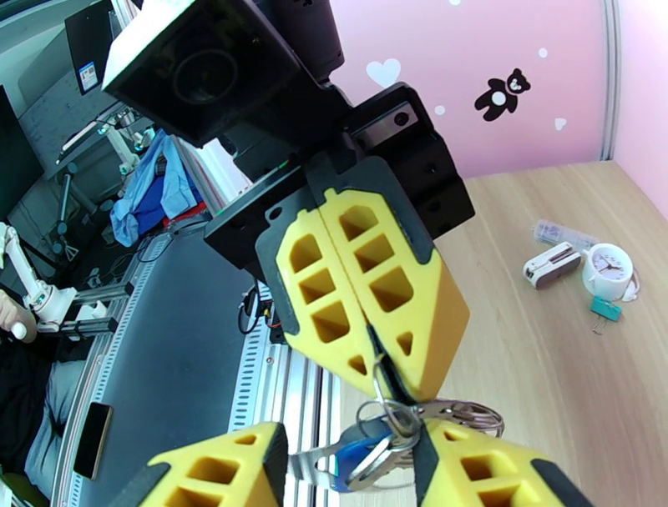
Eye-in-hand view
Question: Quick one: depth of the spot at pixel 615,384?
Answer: Around 13 in

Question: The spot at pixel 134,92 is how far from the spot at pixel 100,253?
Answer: Around 120 in

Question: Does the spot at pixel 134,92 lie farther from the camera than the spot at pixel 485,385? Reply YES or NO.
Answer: NO

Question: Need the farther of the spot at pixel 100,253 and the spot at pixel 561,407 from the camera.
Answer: The spot at pixel 100,253

